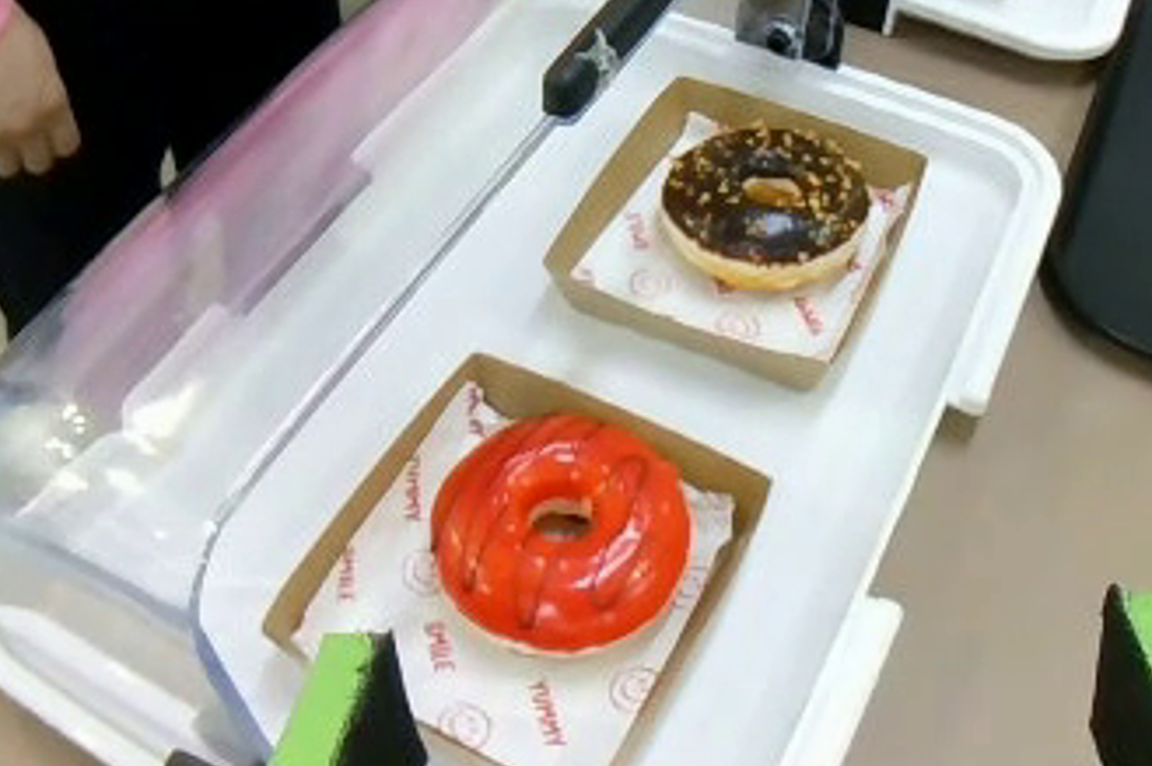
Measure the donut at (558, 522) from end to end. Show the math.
Physical span ≈ 9.1 cm
Endpoints: (432, 535), (688, 535)
Apparent span = 688 - 432 = 256 px
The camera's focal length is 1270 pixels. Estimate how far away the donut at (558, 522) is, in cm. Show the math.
Distance from the camera = focal length · physical span / apparent span = 1270 · 9.1 / 256 = 45.1 cm
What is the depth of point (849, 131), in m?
0.610
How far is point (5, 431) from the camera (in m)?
0.306
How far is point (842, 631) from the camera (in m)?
0.427
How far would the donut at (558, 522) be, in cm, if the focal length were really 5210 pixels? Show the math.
Distance from the camera = focal length · physical span / apparent span = 5210 · 9.1 / 256 = 185.2 cm
